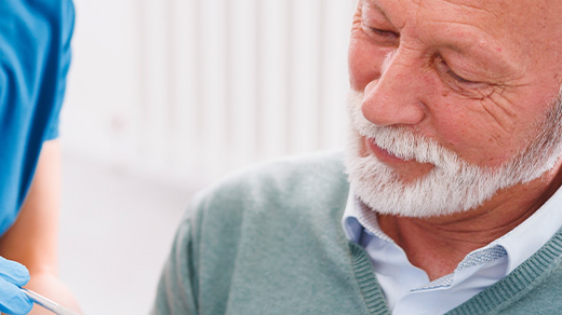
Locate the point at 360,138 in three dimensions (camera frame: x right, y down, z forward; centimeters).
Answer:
(9, -2, 128)

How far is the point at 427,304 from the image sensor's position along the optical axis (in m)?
1.28

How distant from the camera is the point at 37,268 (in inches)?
56.7

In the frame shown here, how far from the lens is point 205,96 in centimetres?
269

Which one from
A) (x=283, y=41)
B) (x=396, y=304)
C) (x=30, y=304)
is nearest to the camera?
(x=30, y=304)

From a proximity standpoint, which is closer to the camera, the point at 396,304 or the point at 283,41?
the point at 396,304

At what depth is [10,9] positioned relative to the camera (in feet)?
4.45

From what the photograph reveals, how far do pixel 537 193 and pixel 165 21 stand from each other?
1506mm

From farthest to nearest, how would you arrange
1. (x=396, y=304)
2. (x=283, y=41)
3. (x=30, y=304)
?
(x=283, y=41), (x=396, y=304), (x=30, y=304)

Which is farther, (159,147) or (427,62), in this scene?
(159,147)

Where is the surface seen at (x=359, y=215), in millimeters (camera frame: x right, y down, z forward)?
(88, 66, 1309)

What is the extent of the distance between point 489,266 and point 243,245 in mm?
289

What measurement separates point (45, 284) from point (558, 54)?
2.27 ft

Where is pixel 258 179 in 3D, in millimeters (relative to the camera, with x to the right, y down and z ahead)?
(-29, 28, 1426)

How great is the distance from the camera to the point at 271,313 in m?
1.32

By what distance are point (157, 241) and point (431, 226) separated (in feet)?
4.94

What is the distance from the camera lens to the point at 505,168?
1.23 m

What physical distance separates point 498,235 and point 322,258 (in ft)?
0.65

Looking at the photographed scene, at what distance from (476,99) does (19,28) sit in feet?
1.85

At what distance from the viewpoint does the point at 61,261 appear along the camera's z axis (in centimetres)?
262

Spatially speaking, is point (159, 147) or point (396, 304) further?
point (159, 147)

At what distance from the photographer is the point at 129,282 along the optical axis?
103 inches

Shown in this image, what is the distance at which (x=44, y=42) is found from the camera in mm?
1388
